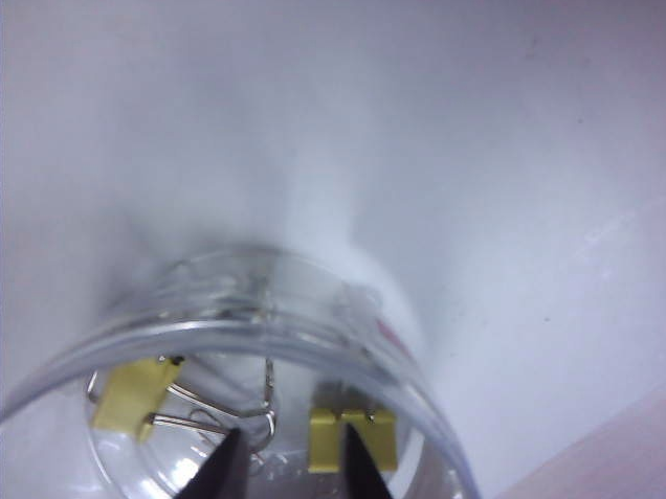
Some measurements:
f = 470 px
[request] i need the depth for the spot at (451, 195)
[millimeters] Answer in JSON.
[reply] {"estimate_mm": 134}
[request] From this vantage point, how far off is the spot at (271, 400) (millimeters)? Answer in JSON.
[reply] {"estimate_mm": 141}
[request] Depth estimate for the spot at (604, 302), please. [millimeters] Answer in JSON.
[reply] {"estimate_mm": 144}
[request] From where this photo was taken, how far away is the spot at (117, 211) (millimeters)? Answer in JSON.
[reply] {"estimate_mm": 129}
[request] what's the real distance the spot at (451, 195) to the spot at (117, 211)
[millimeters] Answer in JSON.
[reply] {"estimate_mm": 92}
